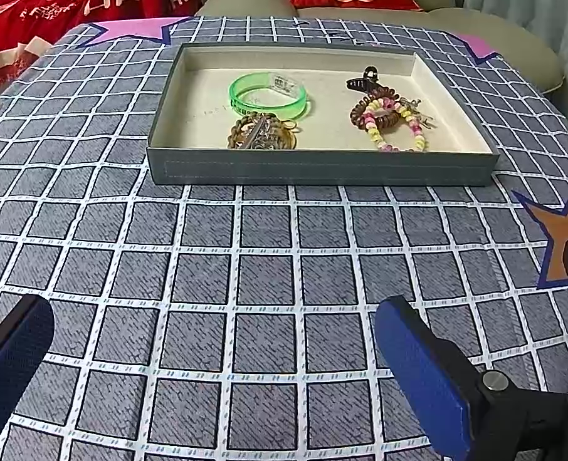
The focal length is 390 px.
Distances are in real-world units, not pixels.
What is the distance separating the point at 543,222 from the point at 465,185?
8.5 cm

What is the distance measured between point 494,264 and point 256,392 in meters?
0.19

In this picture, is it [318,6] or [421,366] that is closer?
[421,366]

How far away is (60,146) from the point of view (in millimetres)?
308

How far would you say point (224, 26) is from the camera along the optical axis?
529mm

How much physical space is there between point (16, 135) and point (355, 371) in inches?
14.63

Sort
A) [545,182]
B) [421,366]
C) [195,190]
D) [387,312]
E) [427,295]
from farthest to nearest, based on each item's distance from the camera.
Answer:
1. [545,182]
2. [195,190]
3. [427,295]
4. [387,312]
5. [421,366]

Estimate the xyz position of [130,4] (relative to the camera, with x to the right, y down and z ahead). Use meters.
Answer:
(-0.380, -0.586, 0.818)

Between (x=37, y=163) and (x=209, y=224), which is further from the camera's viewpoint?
(x=37, y=163)

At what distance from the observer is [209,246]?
24.9 cm

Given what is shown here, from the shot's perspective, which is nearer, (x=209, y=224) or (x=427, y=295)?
(x=427, y=295)

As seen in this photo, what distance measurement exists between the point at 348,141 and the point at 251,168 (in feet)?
0.34

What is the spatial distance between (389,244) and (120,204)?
0.19 meters

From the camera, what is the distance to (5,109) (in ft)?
1.12

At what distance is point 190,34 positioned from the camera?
500 millimetres

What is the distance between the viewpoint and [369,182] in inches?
11.74

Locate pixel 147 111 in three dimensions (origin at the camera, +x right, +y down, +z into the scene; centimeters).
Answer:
(-13.4, -11.8, 35.4)

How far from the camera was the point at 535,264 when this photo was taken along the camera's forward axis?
25.9 centimetres

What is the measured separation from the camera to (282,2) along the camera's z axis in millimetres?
890

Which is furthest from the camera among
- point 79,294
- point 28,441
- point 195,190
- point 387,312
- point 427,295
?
point 195,190

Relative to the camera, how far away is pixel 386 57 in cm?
42.4

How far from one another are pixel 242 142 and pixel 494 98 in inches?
14.42

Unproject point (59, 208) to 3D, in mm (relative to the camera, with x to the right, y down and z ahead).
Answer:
(-167, -13, 256)
